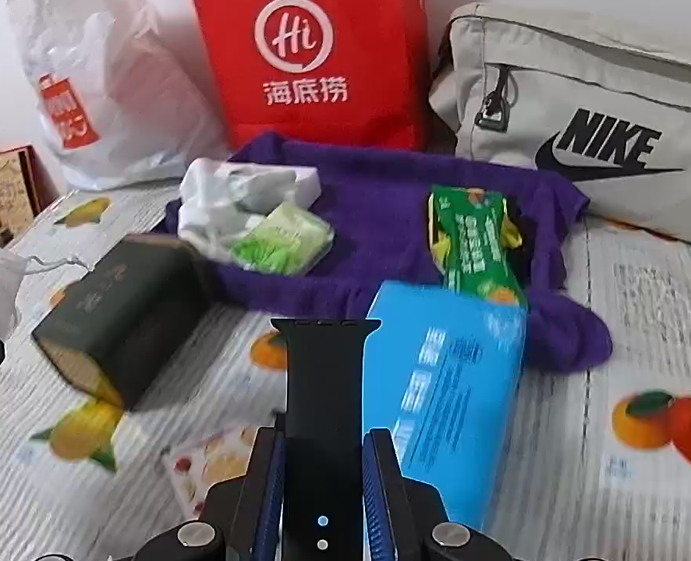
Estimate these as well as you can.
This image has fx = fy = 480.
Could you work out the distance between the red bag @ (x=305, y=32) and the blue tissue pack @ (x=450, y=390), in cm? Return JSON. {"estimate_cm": 39.2}
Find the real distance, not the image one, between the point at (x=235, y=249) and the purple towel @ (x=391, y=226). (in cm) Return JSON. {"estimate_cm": 14.0}
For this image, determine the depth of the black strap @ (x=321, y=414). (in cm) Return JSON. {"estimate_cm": 12.7}
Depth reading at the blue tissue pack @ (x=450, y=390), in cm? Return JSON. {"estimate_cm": 21.7}
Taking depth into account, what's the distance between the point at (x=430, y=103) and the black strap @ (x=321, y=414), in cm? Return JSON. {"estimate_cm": 42.4}
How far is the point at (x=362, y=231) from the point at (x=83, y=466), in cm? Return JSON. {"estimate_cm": 29.6}
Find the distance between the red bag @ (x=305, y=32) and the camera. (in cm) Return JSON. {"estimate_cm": 44.5}
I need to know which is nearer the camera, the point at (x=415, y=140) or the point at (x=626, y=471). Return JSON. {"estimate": "point at (x=626, y=471)"}
